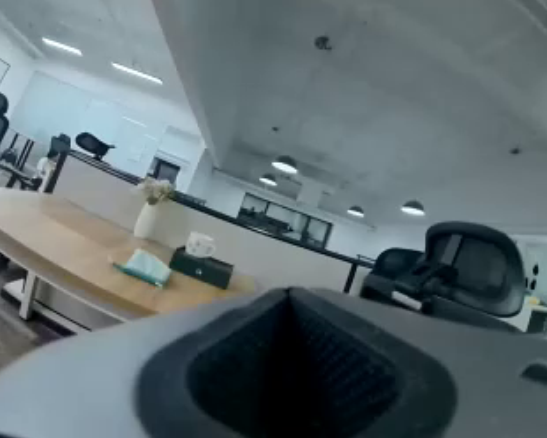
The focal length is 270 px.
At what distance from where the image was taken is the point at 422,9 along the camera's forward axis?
1.942 meters

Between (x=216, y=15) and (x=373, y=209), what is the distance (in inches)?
235.15

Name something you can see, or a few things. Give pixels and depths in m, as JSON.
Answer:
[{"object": "pouch", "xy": [143, 267], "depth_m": 0.805}]

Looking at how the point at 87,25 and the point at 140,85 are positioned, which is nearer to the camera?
the point at 87,25

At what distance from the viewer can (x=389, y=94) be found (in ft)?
11.335

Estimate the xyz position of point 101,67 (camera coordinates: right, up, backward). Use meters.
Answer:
(-3.905, 3.161, -4.708)

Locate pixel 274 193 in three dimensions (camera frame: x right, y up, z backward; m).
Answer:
(0.019, 0.616, -6.479)

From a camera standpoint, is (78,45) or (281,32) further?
(78,45)

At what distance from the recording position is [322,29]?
2.692m

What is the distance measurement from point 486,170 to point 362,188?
2.938m

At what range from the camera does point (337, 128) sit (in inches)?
190.20

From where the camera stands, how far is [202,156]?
18.253 feet

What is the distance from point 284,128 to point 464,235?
5261 mm

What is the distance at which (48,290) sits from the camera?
1.281 meters

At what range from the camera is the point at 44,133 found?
4443mm

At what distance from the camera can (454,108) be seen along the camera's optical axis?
10.442 ft

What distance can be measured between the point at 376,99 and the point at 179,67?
2960 mm
